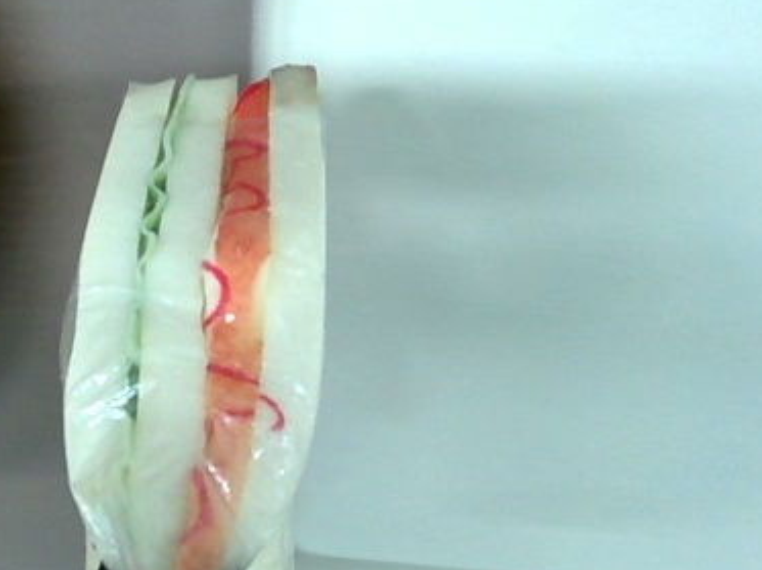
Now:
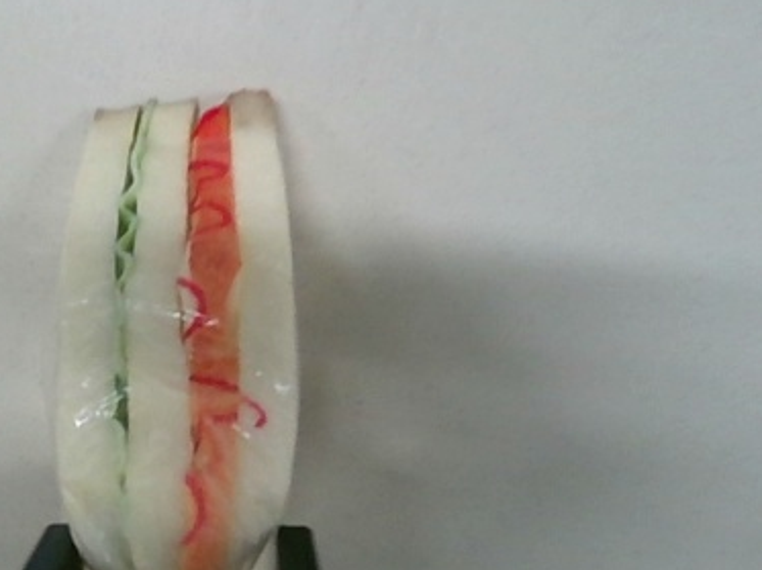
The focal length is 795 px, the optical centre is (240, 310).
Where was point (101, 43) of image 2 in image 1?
[739, 86]
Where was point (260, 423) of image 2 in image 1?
moved
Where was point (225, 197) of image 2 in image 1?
moved
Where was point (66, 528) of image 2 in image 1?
on the gripper
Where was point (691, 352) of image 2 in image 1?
out of view
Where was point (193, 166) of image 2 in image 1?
moved
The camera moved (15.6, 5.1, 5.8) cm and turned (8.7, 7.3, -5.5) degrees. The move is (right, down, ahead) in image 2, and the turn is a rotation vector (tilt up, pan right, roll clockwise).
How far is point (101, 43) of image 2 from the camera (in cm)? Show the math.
Match in image 1: (739, 86)
Lens distortion: small
Corrected for the turn = (739, 86) rotated by (-8.7, -7.3, 5.5) degrees = (609, 262)
Shift in x = 609 - 101 = 508 px
Pixels from centre = 609 - 240 = 369 px
Depth = (focal length * move right - pixels from centre * move ahead) / shift = (795 * 15.6 - 369 * 5.8) / 508 = (12402 - 2140.2) / 508 = 10261.8 / 508 = 20.2 cm
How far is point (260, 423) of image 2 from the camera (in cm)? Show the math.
Match in image 1: it moved, so can't triangulate
Depth by eye ≈ 14.9 cm
